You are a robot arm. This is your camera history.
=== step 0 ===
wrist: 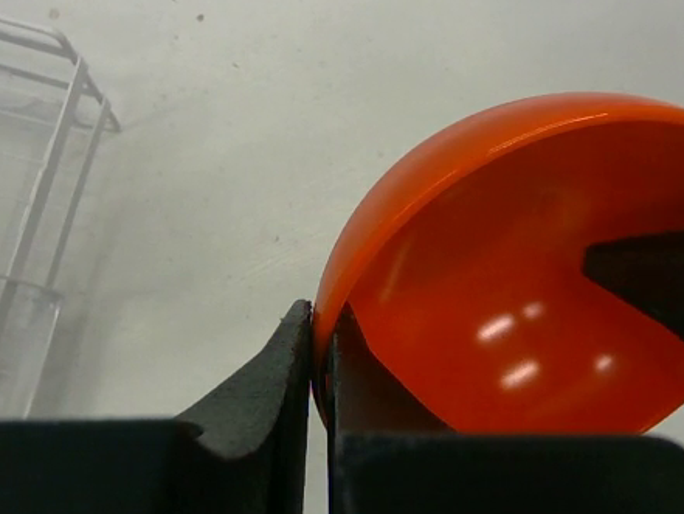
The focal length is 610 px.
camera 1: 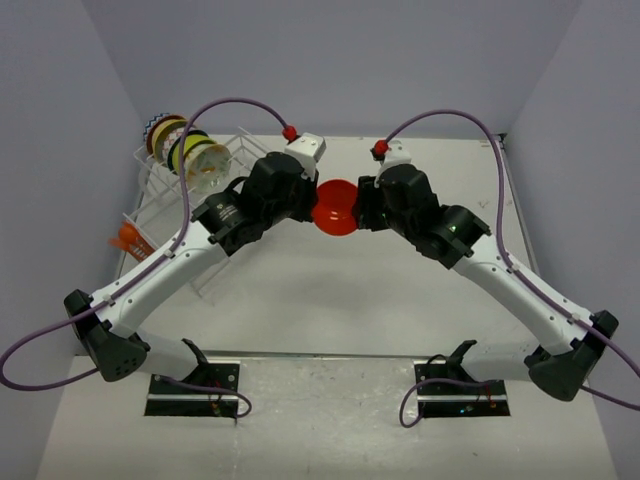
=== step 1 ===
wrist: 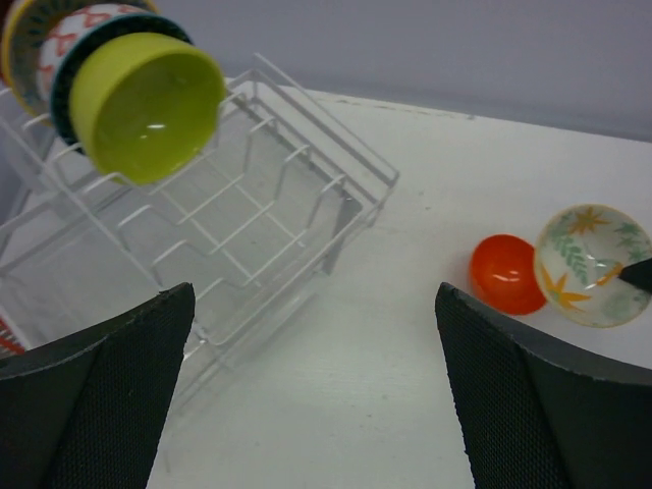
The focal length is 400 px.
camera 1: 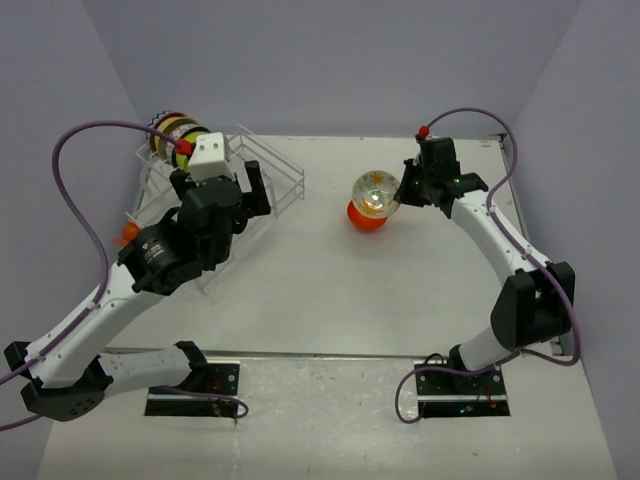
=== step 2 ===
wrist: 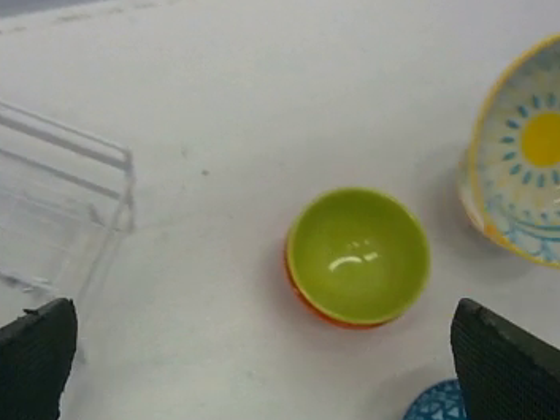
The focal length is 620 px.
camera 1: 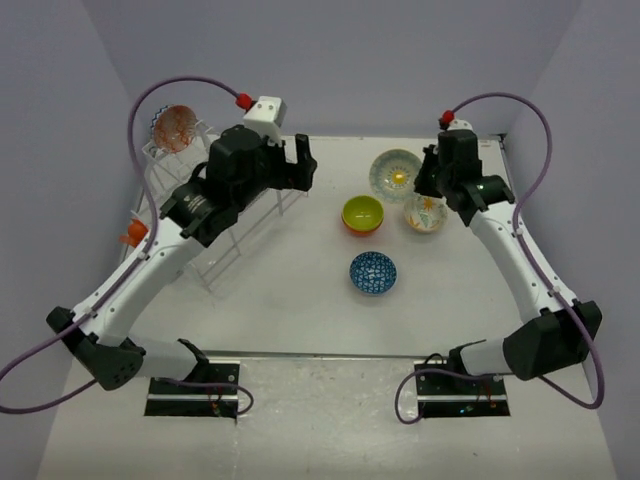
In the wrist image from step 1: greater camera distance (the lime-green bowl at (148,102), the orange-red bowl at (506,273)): The orange-red bowl.
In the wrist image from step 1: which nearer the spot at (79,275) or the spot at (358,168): The spot at (79,275).
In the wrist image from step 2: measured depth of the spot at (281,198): 56.0 centimetres.
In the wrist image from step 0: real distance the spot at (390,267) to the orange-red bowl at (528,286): 4.5 centimetres.
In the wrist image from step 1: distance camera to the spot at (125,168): 28.7 centimetres.
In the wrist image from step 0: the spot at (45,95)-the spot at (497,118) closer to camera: The spot at (497,118).
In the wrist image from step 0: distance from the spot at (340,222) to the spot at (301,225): 2.9 centimetres.
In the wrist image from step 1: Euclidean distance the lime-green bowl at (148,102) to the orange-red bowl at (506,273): 47.9 centimetres.
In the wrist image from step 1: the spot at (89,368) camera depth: 8.6 centimetres.
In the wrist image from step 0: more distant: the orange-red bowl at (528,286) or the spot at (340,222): The spot at (340,222).
